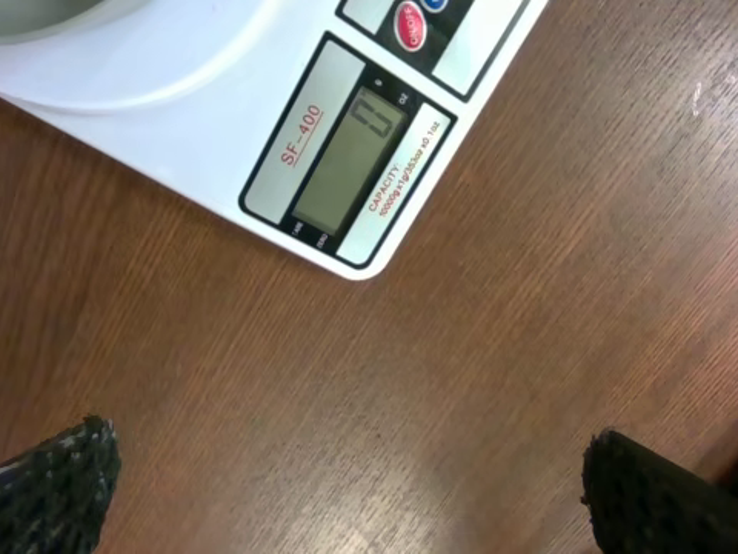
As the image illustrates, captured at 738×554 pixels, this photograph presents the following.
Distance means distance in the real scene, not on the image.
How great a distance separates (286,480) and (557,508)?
14.0 centimetres

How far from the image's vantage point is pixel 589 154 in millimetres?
207

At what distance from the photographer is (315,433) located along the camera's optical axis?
0.235 metres

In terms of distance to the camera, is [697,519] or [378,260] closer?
[697,519]

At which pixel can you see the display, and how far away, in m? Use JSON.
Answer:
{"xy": [346, 154], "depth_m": 0.181}

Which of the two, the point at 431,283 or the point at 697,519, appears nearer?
the point at 697,519

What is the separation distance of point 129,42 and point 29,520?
135 millimetres

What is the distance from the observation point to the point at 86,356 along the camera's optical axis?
8.52 inches

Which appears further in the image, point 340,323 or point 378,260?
point 340,323

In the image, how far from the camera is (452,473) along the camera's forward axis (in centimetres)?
24.6

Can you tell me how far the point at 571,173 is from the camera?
208 millimetres

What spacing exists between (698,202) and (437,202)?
114 millimetres

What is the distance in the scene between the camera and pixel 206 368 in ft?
0.727

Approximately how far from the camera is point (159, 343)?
0.712 feet

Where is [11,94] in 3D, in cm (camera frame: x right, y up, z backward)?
(-11.0, 5.6, -15.1)

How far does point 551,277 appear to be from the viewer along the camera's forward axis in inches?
8.69

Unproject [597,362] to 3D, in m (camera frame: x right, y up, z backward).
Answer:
(0.107, -0.040, -0.235)

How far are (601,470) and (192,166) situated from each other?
15.2 centimetres
